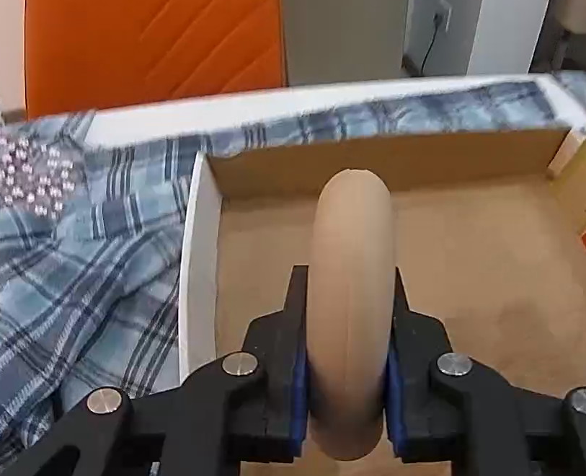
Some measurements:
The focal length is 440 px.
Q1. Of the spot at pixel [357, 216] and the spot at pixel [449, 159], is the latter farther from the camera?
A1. Yes.

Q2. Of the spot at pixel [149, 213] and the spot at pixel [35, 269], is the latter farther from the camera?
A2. No.

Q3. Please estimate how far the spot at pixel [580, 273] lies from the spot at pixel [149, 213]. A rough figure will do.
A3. 27 cm.

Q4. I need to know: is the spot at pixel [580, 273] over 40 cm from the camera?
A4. No.

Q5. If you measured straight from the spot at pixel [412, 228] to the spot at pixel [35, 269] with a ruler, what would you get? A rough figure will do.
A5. 22 cm.

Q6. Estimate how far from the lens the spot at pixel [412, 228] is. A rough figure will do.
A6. 25 cm.

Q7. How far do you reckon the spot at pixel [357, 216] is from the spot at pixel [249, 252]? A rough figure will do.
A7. 17 cm.

